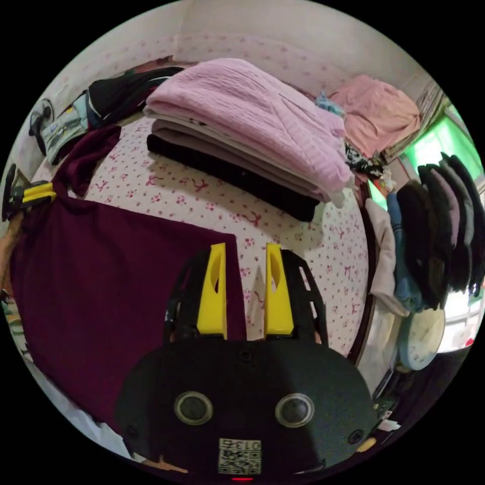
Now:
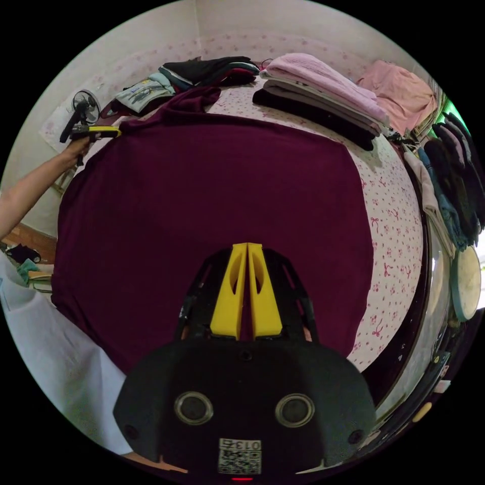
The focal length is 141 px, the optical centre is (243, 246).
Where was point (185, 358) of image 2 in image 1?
on the gripper
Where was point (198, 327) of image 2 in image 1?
on the gripper
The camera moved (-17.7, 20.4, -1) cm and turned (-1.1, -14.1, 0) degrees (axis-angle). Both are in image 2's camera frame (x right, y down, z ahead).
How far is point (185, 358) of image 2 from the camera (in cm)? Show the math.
Same point in image 1: it moves with the camera, so can't triangulate
Depth ~ 4.2 cm
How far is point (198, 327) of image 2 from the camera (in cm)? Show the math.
Same point in image 1: it moves with the camera, so can't triangulate
Depth ~ 6.0 cm
